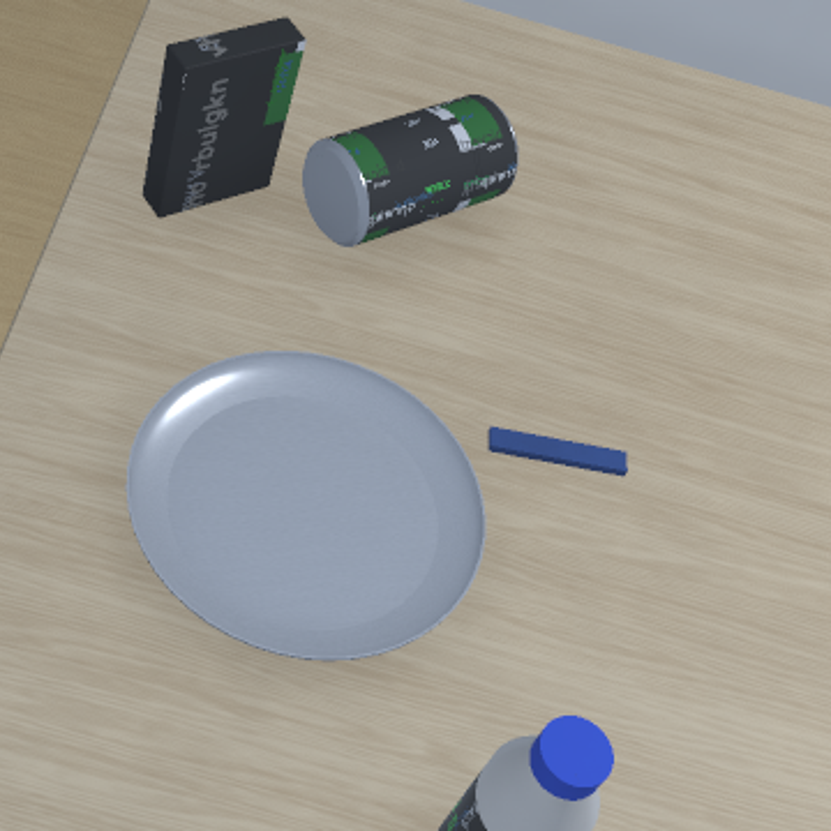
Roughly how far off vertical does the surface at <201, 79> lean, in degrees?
0 deg.
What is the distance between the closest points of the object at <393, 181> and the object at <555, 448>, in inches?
5.4 inches.
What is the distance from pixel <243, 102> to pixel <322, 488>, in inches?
9.0 inches.
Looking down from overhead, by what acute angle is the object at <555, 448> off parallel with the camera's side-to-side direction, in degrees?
2 deg.
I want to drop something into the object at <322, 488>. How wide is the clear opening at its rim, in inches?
7.4 inches.
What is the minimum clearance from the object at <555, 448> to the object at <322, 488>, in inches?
1.0 inches.
